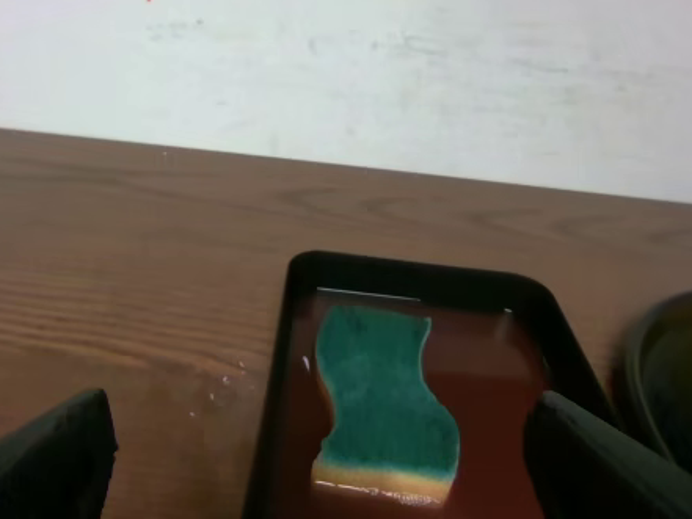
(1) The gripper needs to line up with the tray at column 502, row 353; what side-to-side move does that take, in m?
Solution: Right by 0.127m
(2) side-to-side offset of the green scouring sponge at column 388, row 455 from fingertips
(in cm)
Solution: Right by 3.3cm
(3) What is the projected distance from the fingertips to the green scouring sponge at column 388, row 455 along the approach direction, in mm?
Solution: About 104mm
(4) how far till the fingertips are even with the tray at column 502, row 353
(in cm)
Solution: About 21.3cm
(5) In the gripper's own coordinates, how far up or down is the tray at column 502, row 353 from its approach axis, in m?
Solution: Down by 0.157m
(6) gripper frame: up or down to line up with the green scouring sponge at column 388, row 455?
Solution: Down
